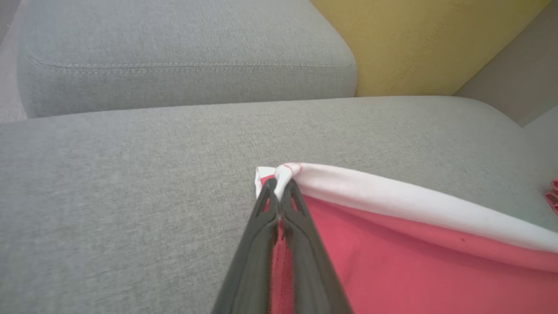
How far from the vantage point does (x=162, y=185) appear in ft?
0.46

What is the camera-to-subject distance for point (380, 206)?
13.4 centimetres

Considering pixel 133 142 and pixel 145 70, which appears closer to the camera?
pixel 133 142

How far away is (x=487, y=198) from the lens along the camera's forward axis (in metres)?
0.21

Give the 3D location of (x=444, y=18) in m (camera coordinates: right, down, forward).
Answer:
(0.281, -0.252, 0.346)

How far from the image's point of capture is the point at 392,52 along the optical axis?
0.42 metres

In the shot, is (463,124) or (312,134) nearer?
(312,134)

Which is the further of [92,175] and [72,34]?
[72,34]

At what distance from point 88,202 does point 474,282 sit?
0.820 ft

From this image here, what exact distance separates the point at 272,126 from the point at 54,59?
0.26m

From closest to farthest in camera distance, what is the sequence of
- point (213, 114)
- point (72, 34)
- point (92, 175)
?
point (92, 175) → point (213, 114) → point (72, 34)

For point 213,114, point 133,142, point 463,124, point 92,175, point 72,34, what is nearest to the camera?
point 92,175

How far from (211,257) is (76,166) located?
0.355 feet

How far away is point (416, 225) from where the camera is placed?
140 millimetres

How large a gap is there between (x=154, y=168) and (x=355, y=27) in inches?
20.71

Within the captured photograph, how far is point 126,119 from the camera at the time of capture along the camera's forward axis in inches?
6.77

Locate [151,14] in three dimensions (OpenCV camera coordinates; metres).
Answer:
(-0.175, -0.208, 0.281)

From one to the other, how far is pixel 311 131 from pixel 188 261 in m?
0.15

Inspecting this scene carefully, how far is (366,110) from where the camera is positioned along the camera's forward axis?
0.27 m

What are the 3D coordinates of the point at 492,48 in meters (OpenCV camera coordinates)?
(0.458, -0.254, 0.429)

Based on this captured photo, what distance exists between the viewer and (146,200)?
0.13m

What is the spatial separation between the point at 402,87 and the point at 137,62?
0.48 meters

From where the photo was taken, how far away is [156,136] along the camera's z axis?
165 mm
